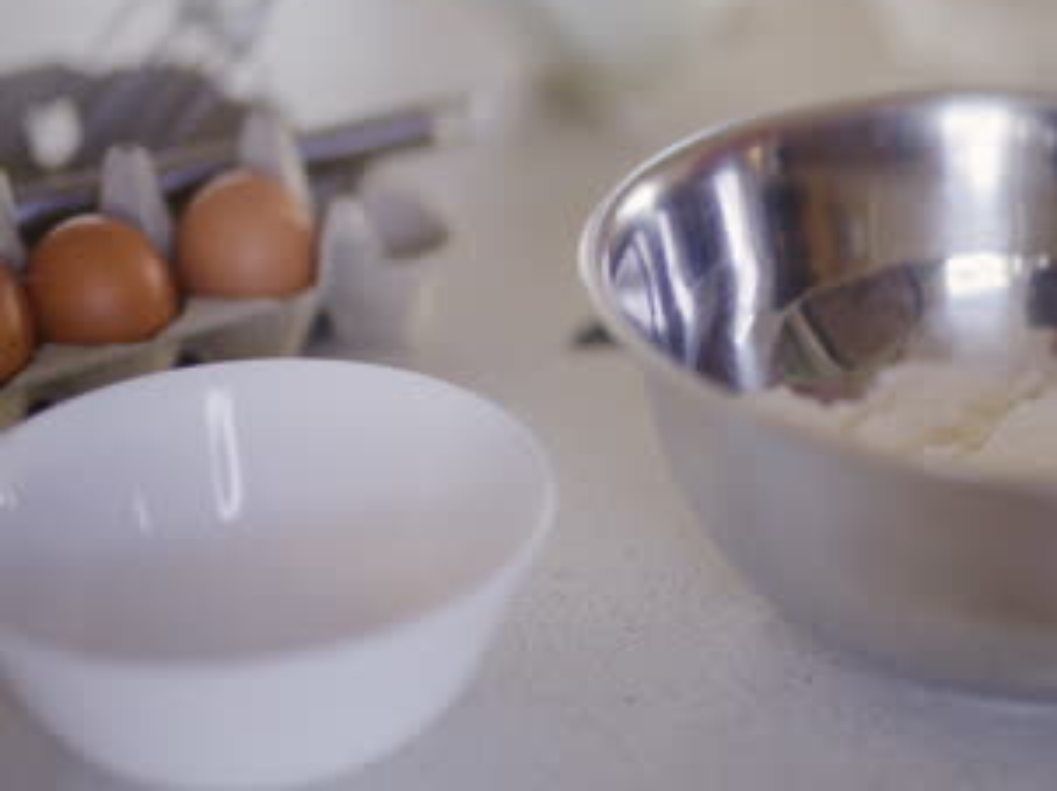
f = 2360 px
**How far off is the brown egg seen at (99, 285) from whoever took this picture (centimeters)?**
69.0 cm from the camera.

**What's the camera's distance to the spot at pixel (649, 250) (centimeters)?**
I'd estimate 65.7 cm.

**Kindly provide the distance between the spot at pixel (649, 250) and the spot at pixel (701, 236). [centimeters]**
About 3.3 cm.

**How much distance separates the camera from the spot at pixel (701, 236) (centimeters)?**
It's about 68.7 cm away.

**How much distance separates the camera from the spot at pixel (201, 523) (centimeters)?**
It's 63.3 cm away.

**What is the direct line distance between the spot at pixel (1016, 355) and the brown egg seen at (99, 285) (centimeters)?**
approx 27.2 cm

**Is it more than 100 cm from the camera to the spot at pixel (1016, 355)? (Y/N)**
N

